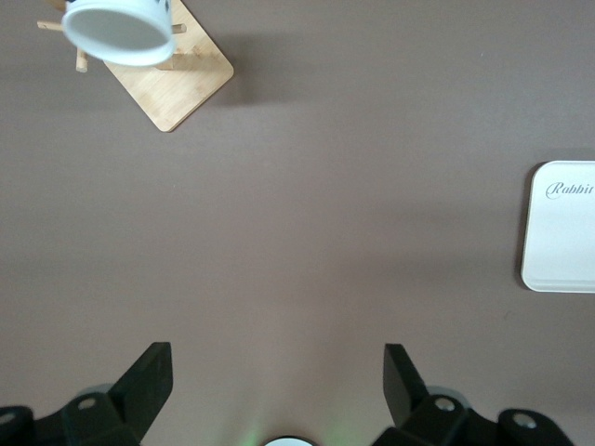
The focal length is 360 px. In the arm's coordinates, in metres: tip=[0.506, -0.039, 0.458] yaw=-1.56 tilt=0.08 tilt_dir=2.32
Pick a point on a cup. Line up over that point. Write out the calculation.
Cup: at (118, 32)
Going straight down, the gripper lands at: (310, 225)
Error right in the image ~ -0.167 m
Error up in the image ~ 0.221 m
Image right, in the arm's axes = (cos(yaw), sin(yaw)) = (cos(-1.56), sin(-1.56)) = (0.011, -1.000)
Image up, in the arm's axes = (-sin(yaw), cos(yaw)) = (1.000, 0.011)
Move = error right * image right + error up * image up = -0.167 * (0.011, -1.000) + 0.221 * (1.000, 0.011) = (0.219, 0.169) m
Goal = tip + move = (0.506, -0.039) + (0.219, 0.169) = (0.725, 0.130) m
Distance to move = sqrt(0.219**2 + 0.169**2) = 0.277 m
Lined up before moving (within 0.02 m)? 0.277 >= 0.02, so no
